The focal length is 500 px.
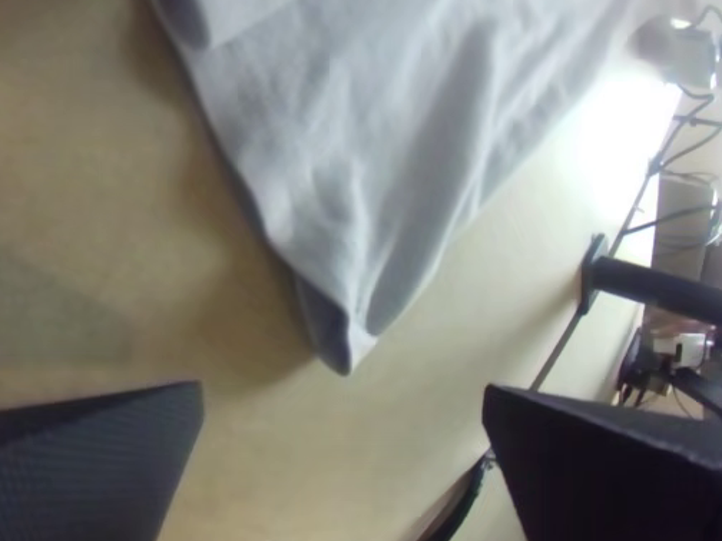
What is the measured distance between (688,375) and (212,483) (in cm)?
67.6

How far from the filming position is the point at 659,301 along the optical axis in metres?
0.312

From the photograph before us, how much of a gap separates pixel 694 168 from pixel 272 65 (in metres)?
1.931

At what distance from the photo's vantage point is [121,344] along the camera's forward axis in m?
0.108

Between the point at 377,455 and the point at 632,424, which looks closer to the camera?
the point at 632,424

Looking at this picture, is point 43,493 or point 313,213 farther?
point 313,213

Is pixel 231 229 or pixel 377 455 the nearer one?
pixel 231 229

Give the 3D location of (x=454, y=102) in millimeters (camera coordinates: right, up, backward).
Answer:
(35, 63, -176)

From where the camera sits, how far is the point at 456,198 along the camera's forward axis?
0.173 metres

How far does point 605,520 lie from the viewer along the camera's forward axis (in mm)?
63

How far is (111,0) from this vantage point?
0.278 feet

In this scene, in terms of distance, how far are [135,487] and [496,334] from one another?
8.24 inches

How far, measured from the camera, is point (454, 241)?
20.0 centimetres

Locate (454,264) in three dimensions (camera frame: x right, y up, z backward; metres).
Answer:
(0.039, 0.003, -0.204)

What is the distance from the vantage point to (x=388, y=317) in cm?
16.4

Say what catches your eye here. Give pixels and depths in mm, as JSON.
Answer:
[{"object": "t-shirt", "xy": [376, 118], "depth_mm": 150}]

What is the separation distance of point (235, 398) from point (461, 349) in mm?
124

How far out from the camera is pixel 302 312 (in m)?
0.147
